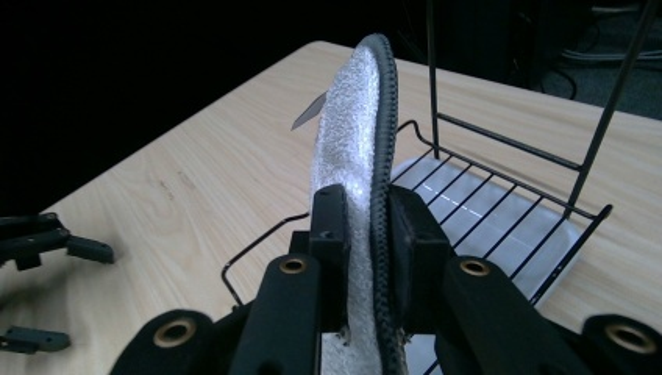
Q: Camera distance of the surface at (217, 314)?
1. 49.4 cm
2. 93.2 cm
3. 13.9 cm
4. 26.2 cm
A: 4
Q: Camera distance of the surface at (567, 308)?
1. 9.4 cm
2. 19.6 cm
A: 2
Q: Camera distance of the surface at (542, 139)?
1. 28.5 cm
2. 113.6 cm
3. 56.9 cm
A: 1
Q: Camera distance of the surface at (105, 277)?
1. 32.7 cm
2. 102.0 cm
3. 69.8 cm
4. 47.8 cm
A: 1
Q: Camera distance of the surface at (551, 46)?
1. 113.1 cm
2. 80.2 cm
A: 1
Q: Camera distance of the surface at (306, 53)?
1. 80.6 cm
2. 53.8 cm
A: 2
